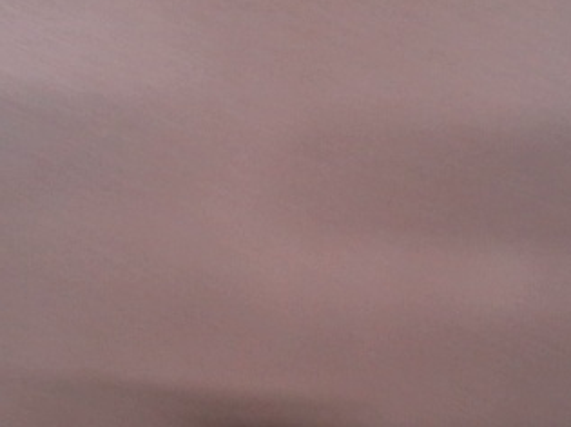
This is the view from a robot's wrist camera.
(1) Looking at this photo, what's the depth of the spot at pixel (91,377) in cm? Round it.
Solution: 21 cm
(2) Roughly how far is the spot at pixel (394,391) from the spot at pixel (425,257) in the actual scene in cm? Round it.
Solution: 4 cm
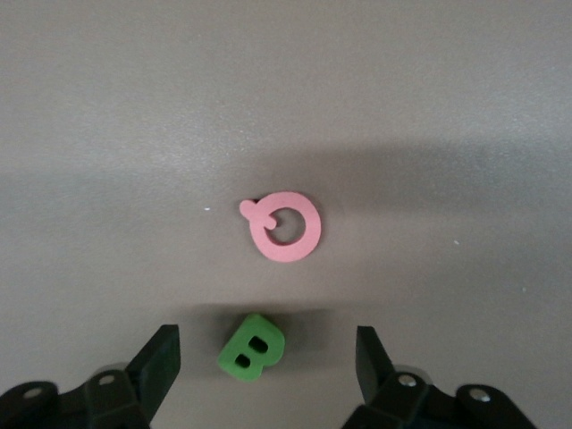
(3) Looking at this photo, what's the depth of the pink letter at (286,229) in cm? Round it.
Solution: 17 cm
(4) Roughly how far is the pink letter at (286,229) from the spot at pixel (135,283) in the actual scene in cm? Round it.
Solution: 8 cm
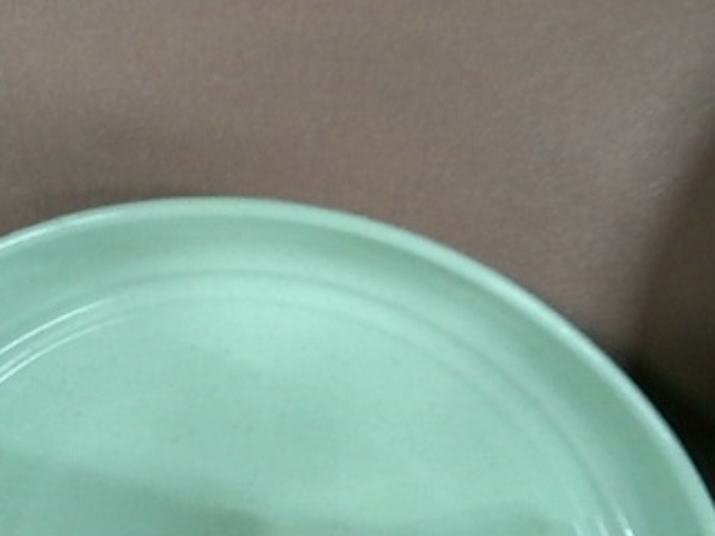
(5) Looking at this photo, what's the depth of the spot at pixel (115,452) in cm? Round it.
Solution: 18 cm
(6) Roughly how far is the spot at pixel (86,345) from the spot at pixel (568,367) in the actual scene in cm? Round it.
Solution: 9 cm
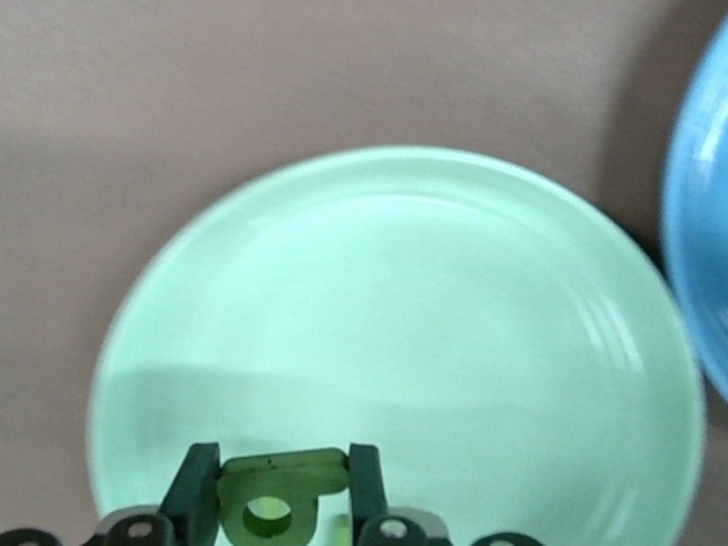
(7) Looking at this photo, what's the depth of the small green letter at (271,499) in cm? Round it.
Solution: 16 cm
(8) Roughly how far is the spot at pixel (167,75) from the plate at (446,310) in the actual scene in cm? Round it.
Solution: 12 cm
